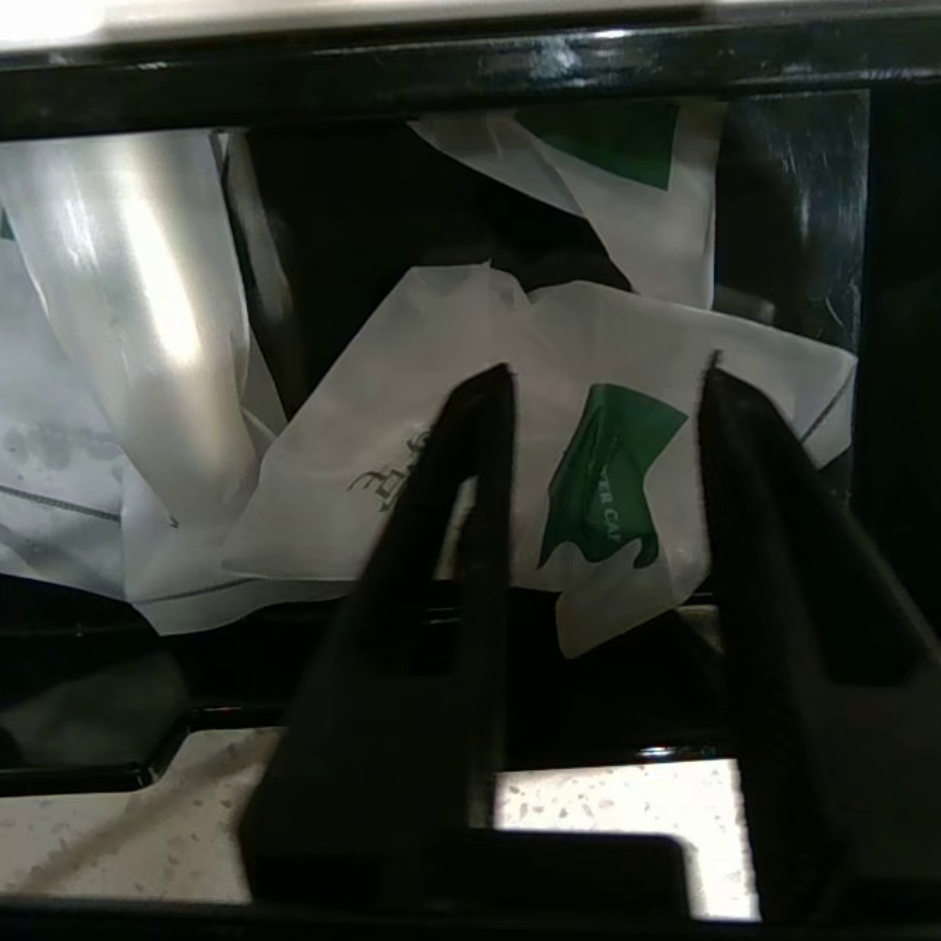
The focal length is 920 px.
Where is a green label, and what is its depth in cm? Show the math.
Location: (628, 423)
Edges: (596, 561), (630, 390)
Size in the image = √((630 − 596)² + (561 − 390)²) = 174 px
True size ≈ 2.8 cm
Distance = focal length × true size / size in the image = 920 × 2.8 / 174 = 14.8 cm
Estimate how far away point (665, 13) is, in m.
0.104
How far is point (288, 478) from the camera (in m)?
0.148
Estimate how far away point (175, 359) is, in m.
0.140
